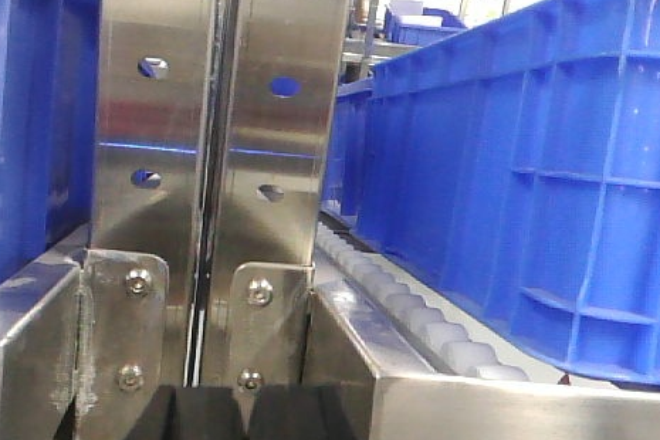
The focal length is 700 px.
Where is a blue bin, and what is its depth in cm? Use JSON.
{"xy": [535, 186], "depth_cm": 30.8}
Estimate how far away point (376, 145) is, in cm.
58.1
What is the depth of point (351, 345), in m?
0.246
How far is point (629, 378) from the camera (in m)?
0.293
